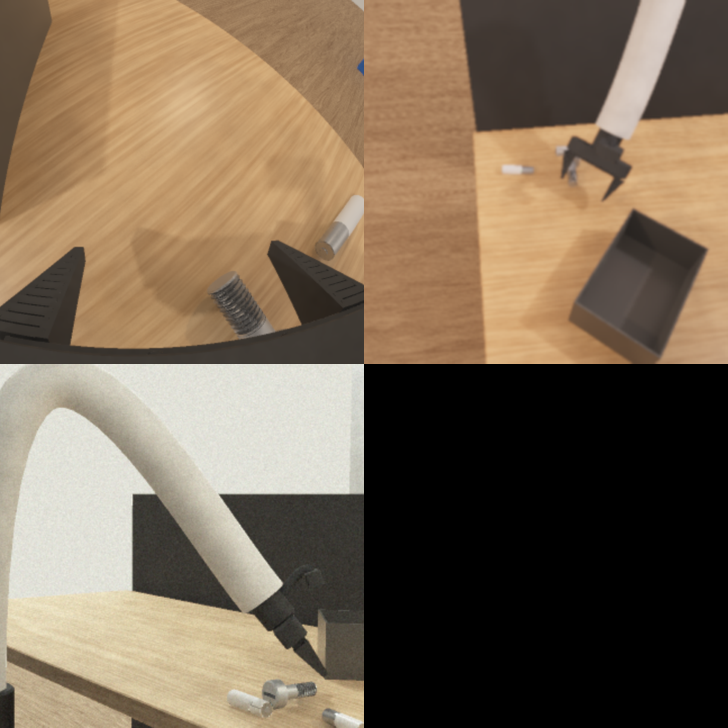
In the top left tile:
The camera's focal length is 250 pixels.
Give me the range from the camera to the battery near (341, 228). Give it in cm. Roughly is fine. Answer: 16
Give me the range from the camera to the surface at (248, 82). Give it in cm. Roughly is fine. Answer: 21
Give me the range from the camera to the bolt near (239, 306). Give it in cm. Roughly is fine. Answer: 12
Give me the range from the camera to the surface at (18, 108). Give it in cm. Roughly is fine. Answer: 15
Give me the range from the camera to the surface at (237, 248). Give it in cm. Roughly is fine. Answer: 16
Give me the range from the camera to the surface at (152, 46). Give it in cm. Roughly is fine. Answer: 20
